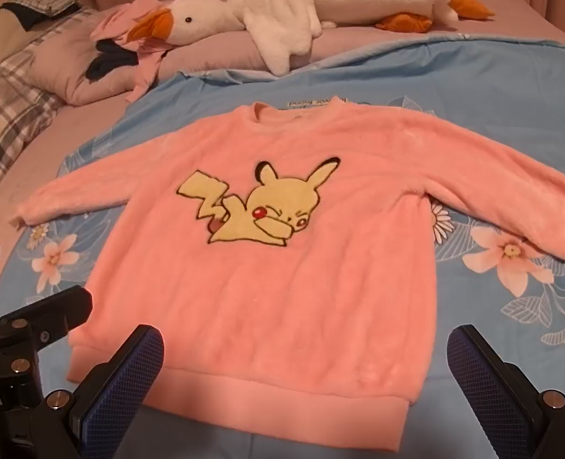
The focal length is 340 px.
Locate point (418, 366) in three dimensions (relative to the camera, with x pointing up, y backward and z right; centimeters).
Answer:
(-10.7, -22.8, 10.4)

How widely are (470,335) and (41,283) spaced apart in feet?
1.647

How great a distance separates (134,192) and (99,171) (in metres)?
0.167

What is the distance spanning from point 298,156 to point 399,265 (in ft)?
0.691

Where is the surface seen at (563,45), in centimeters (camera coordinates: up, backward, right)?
(44.7, -49.1, 65.7)

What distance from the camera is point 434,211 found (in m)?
0.347

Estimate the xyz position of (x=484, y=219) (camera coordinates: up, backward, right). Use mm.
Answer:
(11, -319, 221)

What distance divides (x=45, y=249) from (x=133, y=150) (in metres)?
0.231

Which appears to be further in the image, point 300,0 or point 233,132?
point 300,0

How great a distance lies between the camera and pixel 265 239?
0.349 m

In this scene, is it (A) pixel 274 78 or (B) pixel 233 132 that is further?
(A) pixel 274 78

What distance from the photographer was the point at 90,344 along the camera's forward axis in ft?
0.932

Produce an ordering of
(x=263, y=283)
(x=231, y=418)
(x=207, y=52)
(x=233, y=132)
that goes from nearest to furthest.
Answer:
(x=231, y=418) → (x=263, y=283) → (x=233, y=132) → (x=207, y=52)

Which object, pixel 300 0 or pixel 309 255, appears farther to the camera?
pixel 300 0

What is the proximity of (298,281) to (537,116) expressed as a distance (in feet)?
1.696

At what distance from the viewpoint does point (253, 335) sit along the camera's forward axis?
0.887ft

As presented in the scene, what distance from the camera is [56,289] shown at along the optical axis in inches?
14.50

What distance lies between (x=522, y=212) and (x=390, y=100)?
12.48 inches

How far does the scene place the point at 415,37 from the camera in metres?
0.538

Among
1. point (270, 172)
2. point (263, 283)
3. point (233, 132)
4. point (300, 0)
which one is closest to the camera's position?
point (263, 283)

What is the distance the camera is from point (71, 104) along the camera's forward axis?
0.830 meters

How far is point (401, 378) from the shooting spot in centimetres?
22.5

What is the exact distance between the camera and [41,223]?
481 mm
